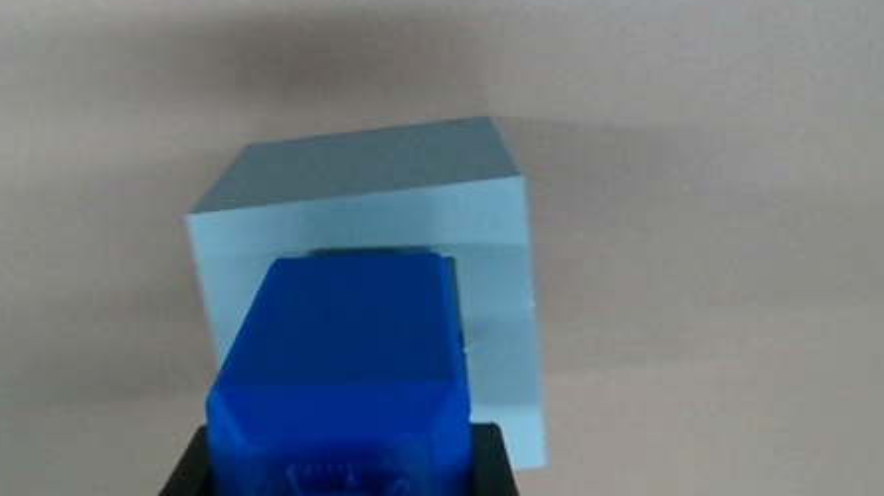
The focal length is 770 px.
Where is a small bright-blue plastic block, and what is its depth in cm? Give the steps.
Location: (339, 398)
Edge pixels: (211, 451), (469, 435)
Size in pixels = sqrt((469 - 211)**2 + (451 - 435)**2) = 258 px
Real size ~ 4.6 cm
Distance = focal length * real size / size in pixels = 770 * 4.6 / 258 = 13.7 cm
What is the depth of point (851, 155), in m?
0.278
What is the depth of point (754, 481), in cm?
31.8
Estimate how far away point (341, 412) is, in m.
0.135
